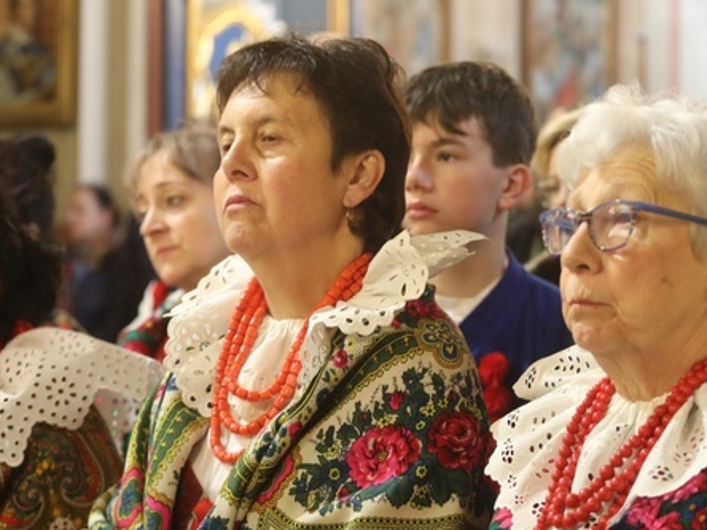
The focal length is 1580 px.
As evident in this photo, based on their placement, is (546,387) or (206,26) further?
(206,26)

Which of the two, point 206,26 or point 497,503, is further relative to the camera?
point 206,26

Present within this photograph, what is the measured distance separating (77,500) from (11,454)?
0.58 feet

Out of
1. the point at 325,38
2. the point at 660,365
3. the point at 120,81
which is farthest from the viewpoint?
the point at 120,81

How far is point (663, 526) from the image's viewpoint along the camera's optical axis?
2.25 m

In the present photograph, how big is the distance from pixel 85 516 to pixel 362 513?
860 mm

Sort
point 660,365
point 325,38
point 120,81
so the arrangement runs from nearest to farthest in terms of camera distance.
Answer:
point 660,365, point 325,38, point 120,81

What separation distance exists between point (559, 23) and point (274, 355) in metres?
11.7

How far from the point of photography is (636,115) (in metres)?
2.52

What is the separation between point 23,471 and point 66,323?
0.82 meters

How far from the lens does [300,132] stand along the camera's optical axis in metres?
2.86

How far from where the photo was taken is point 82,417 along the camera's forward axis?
129 inches

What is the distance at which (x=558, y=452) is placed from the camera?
8.46 feet

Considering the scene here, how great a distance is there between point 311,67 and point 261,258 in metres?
0.36

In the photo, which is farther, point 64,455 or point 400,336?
point 64,455

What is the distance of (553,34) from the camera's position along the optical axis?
14.2 metres

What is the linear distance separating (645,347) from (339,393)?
56 centimetres

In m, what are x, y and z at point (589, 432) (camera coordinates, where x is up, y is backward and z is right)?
(-0.27, -2.56, 0.38)

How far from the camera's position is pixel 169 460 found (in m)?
2.92

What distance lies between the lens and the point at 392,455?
8.72 ft

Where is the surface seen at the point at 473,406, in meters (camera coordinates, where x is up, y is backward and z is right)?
(-0.25, -2.77, 0.21)

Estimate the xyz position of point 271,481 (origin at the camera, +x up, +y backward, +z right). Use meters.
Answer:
(-0.37, -2.72, -0.14)

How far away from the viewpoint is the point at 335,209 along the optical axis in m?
2.88
